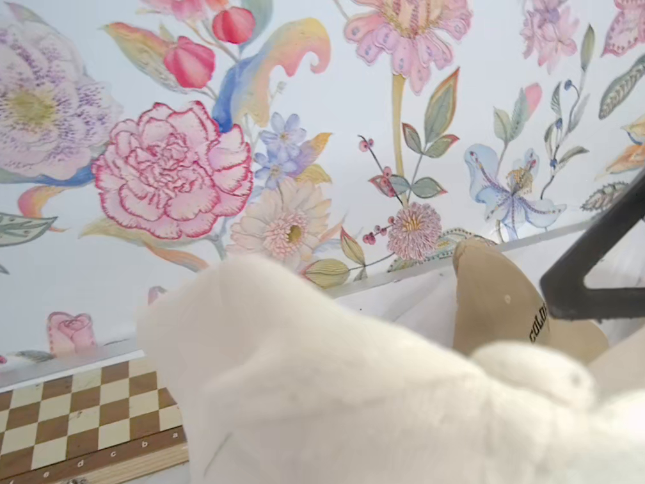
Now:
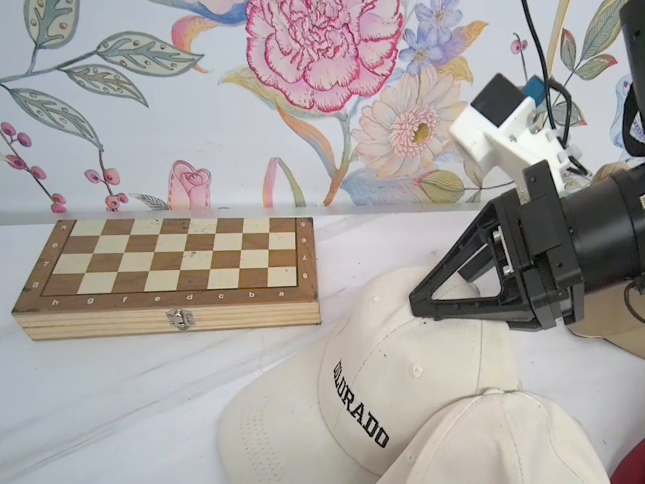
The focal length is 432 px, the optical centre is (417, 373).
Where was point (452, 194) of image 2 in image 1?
[338, 277]
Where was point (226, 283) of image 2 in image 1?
[117, 438]
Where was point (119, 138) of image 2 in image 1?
out of view
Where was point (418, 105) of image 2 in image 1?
[285, 211]
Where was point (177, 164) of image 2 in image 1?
[53, 316]
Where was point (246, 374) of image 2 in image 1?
out of view
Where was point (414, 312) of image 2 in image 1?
moved
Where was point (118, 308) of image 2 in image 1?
out of view
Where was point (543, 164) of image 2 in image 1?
moved
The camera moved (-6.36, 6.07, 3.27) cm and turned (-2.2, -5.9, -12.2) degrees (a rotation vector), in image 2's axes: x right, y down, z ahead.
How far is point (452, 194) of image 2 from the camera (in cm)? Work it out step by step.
In image 1: (338, 277)
Lens distortion: small, but non-square pixels can throw off triangulation
Depth ≈ 58.4 cm
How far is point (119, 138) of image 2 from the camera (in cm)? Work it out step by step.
In image 1: out of view, so can't triangulate
Depth ≈ 44.9 cm
